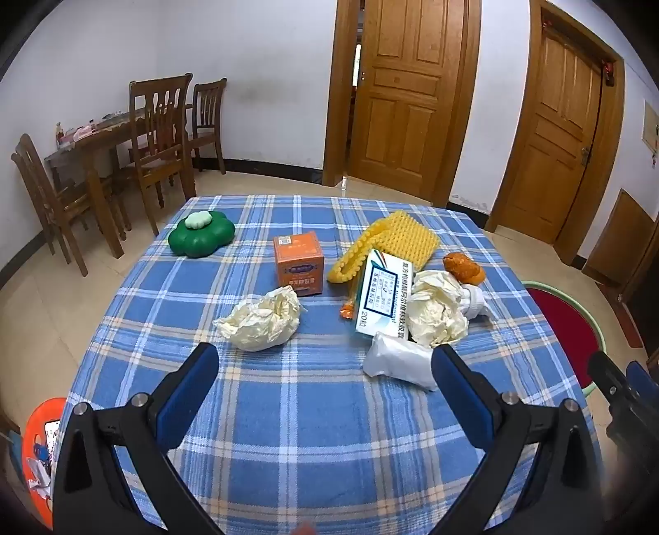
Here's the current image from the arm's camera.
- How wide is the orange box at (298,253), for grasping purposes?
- Something like 4.5 cm.
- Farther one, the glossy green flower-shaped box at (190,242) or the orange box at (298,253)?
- The glossy green flower-shaped box is the more distant one.
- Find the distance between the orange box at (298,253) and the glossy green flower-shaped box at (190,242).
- It's about 15.5 cm.
